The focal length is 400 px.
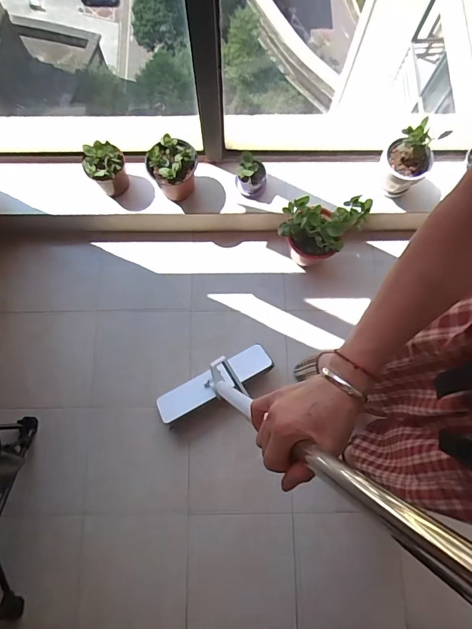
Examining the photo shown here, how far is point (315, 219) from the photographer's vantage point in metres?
1.09

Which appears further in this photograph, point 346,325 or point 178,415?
point 346,325

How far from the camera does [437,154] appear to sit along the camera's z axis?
122.2cm

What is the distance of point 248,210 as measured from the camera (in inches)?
47.95

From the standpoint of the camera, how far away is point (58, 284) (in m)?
1.28

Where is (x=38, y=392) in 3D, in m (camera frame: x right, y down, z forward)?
(-0.597, 0.236, 1.207)

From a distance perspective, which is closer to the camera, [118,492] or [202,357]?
[118,492]

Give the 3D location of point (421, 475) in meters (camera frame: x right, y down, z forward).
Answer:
(0.335, 0.290, 0.722)

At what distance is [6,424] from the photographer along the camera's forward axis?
1156 mm

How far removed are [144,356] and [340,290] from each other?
0.66m

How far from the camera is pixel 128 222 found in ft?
4.07

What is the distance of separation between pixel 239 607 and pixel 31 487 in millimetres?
658

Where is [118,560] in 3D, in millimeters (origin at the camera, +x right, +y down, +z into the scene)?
(-329, 690, 1123)

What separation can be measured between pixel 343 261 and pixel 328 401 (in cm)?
99.7

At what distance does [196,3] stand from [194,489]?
1195 millimetres

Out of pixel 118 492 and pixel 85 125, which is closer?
pixel 118 492

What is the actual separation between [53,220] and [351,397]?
3.693 ft

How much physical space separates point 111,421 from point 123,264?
0.49m

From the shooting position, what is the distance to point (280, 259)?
1.30 meters

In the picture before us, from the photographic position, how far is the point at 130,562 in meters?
1.12

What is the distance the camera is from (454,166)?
1.22 metres
